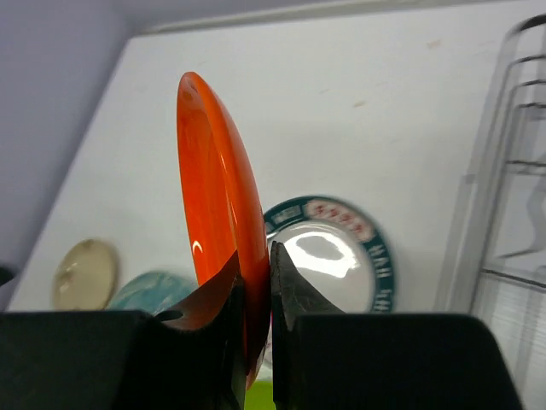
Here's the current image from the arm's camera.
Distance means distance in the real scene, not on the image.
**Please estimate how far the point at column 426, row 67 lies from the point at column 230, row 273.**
Estimated: 0.405 m.

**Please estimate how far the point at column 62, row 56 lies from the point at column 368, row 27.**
Estimated: 0.615 m.

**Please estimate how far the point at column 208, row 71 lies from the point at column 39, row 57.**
Estimated: 0.357 m.

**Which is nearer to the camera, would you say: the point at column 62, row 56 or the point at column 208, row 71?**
The point at column 208, row 71, by the look of it.

